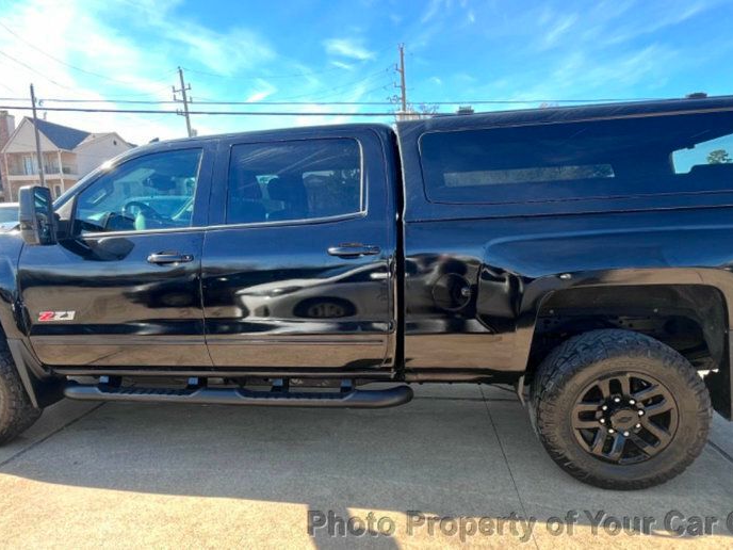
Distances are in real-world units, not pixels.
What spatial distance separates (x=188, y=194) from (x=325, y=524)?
201cm

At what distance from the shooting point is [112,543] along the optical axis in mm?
2174

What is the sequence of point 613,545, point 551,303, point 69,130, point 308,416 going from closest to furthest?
point 613,545
point 551,303
point 308,416
point 69,130

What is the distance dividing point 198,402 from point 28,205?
1458 mm

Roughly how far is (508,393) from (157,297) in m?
2.77

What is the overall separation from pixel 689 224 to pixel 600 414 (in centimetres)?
106

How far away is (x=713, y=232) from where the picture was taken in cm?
223

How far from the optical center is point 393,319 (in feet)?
8.38

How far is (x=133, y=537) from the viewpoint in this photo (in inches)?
86.9

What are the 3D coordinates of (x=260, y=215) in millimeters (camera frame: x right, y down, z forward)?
(-619, -346, 2745)

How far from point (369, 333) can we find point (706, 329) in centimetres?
180

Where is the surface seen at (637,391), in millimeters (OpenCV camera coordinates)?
(1412, 607, 2434)

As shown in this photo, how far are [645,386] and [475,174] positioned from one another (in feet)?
4.67

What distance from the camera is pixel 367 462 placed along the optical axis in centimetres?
282

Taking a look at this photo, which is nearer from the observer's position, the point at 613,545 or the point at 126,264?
the point at 613,545

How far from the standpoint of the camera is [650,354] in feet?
7.74

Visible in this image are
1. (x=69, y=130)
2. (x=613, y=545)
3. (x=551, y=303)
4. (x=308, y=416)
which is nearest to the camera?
(x=613, y=545)

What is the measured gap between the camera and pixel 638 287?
96.0 inches

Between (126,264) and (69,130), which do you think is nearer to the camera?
(126,264)

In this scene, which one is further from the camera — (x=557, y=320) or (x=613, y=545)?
(x=557, y=320)

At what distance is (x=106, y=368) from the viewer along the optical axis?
2.94 m

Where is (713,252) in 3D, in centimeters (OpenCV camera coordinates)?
(165, -11, 222)

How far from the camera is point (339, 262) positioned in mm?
2531
